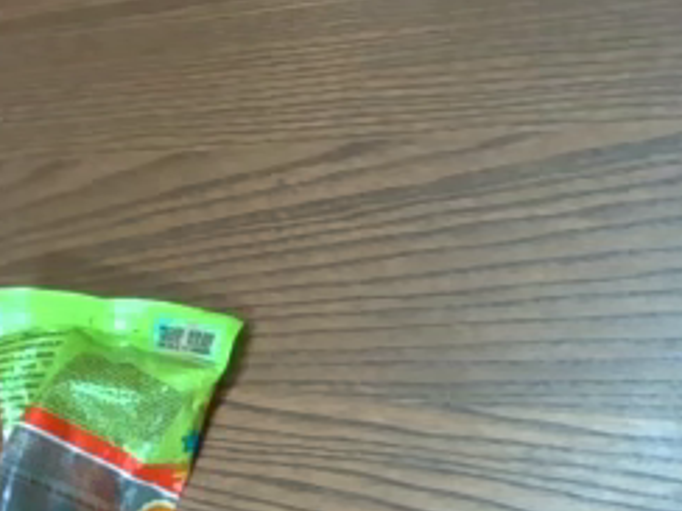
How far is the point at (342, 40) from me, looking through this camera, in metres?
0.451 metres
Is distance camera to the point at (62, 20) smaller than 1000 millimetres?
yes
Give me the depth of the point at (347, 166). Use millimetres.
431 millimetres
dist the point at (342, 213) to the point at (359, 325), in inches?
2.1 inches
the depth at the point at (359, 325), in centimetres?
40.7 centimetres
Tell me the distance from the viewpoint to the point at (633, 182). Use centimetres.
37.3 centimetres
